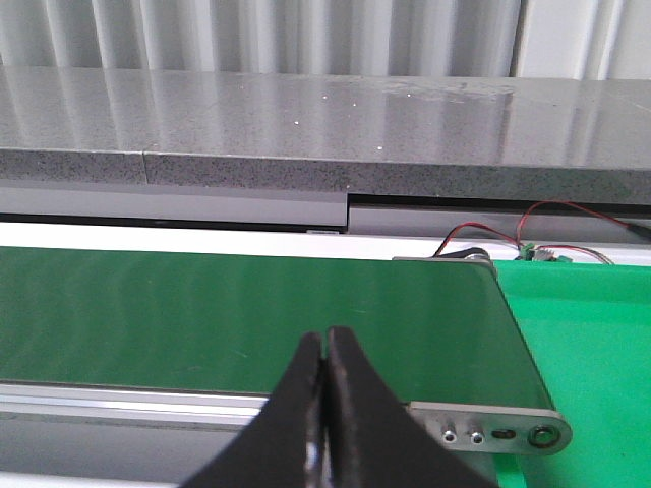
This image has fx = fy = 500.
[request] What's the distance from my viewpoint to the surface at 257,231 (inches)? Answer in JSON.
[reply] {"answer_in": 24}
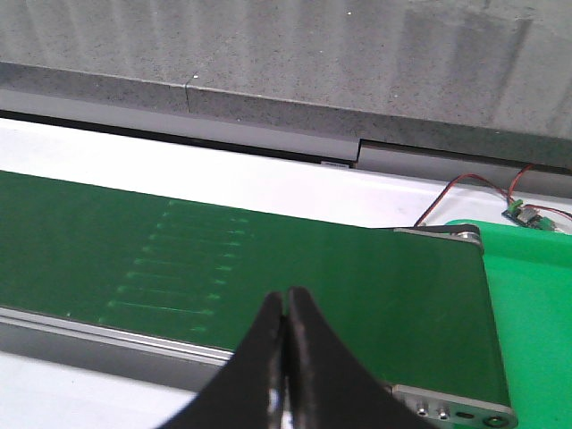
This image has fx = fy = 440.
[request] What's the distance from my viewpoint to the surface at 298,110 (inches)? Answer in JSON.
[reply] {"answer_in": 21}
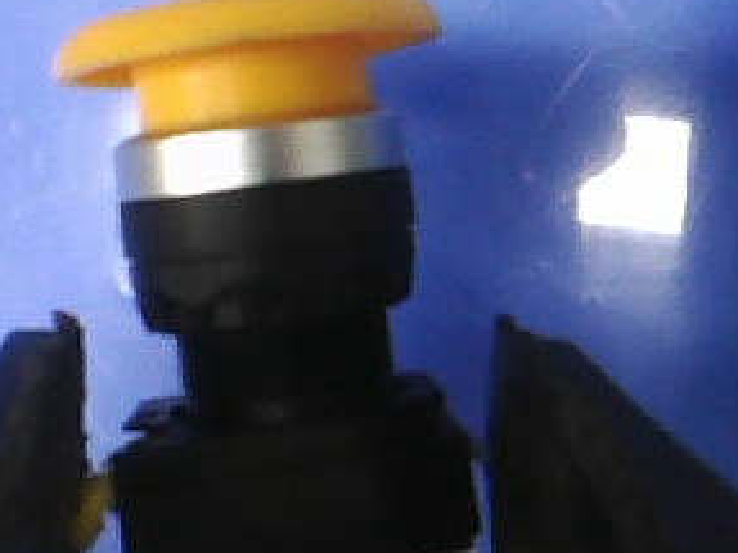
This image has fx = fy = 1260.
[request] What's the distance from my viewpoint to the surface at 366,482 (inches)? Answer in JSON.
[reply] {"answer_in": 4}
